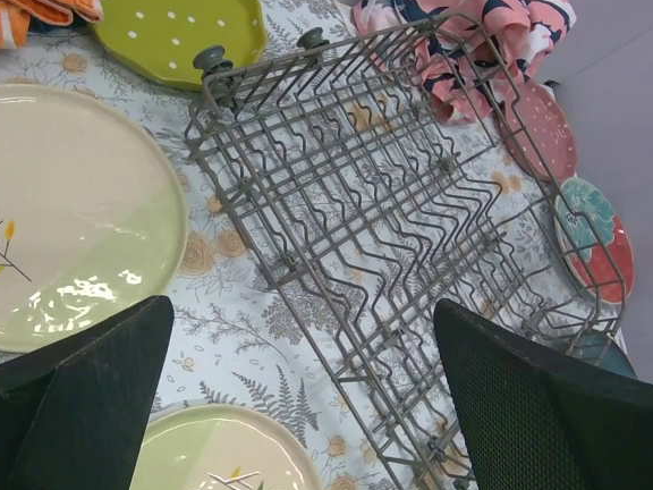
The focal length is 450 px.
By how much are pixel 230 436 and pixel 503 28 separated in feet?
1.900

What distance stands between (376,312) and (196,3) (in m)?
0.374

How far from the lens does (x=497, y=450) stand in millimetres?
101

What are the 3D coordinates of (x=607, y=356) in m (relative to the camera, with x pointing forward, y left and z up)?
(0.667, -0.413, -0.165)

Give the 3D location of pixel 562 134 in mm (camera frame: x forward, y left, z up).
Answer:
(817, -424, 198)

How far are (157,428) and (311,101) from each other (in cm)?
37.5

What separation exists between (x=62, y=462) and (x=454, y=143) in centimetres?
64.2

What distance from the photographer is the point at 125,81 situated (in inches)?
15.65

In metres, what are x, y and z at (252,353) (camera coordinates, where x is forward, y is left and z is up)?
(0.390, 0.066, -0.096)

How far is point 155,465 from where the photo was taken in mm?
314

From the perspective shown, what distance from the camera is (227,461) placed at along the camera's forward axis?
1.126ft

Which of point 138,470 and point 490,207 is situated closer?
point 138,470

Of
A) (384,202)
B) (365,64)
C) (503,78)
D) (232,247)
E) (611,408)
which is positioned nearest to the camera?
(611,408)

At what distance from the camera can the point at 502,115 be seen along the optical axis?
0.716m

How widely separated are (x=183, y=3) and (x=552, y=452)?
498mm

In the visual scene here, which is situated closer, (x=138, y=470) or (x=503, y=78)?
(x=138, y=470)

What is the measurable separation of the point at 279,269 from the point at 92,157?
0.190 metres

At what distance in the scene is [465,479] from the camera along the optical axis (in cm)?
44.6

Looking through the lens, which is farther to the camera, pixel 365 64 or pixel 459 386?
pixel 365 64

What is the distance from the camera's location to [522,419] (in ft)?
0.295

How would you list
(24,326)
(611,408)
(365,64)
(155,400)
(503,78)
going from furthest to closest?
1. (503,78)
2. (365,64)
3. (155,400)
4. (24,326)
5. (611,408)

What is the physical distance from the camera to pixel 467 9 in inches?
23.22

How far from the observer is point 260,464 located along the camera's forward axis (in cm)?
35.7
